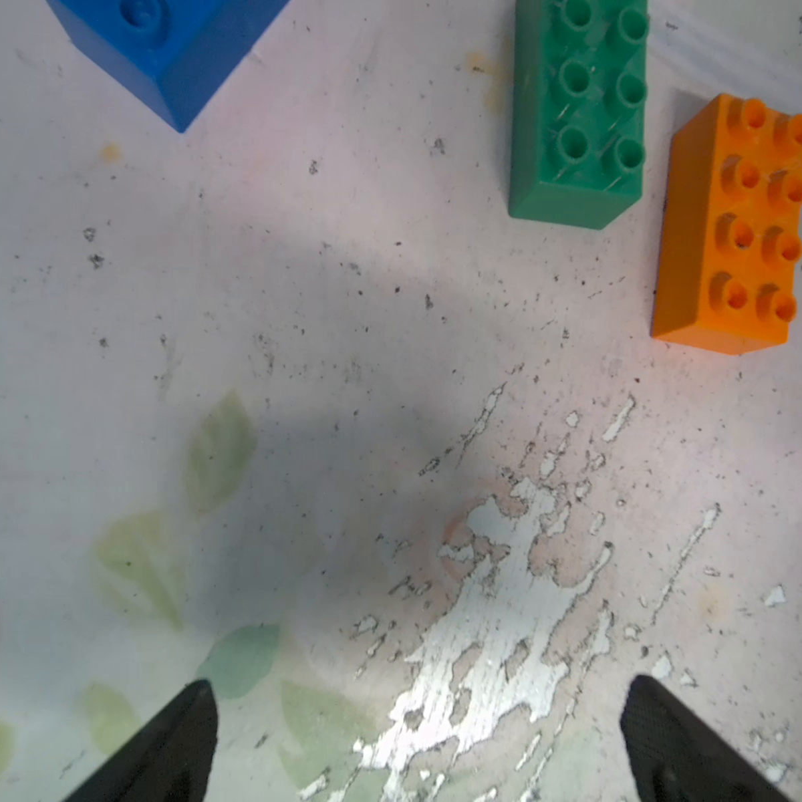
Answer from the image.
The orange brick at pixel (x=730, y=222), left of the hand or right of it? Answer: right
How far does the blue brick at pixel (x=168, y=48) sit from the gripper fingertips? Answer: 14.4 centimetres
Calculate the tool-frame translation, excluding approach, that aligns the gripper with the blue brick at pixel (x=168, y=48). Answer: left: 5.8 centimetres; up: 11.4 centimetres
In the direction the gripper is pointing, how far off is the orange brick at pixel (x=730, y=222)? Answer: 7.4 centimetres
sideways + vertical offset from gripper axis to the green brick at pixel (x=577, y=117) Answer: right: 4.3 centimetres; up: 10.3 centimetres
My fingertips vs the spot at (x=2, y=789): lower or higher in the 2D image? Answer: higher
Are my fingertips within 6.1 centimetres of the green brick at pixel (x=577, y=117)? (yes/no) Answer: no
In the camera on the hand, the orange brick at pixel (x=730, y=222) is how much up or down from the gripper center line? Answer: up: 7.9 centimetres
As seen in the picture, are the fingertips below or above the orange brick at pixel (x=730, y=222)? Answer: below
